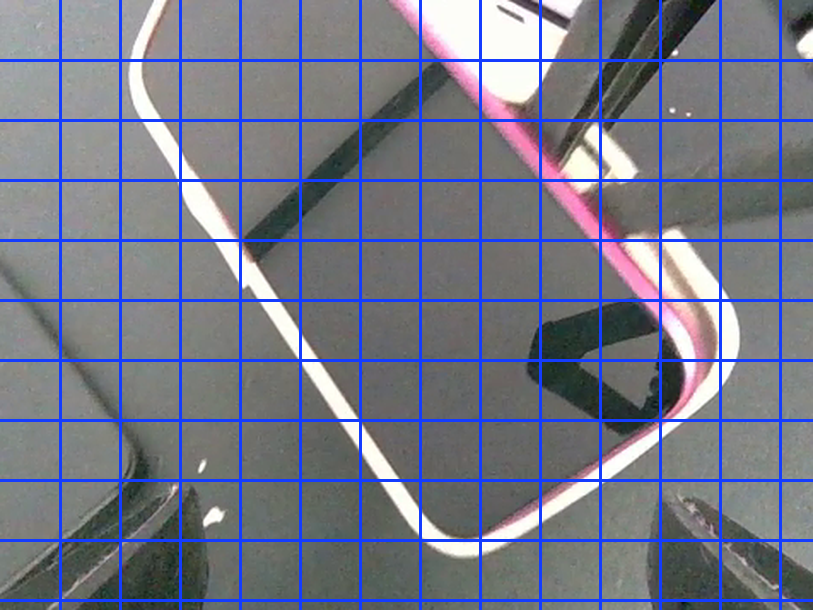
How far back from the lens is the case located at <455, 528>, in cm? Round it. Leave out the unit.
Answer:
14
